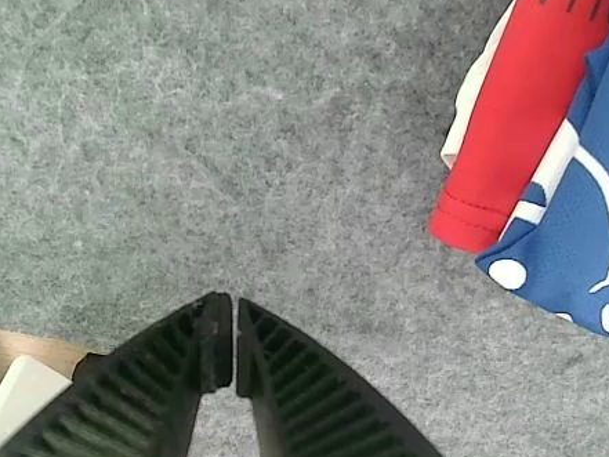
The photo places the spot at 51,127 at a depth of 21.1 centimetres.
Seen from the camera, the red shirt at pixel 547,73 lies at a depth of 18.5 centimetres.
The spot at 78,314 appears at a camera distance of 23.9 centimetres.
Going straight from the red shirt at pixel 547,73 to the spot at 261,20 covers 9.1 centimetres.
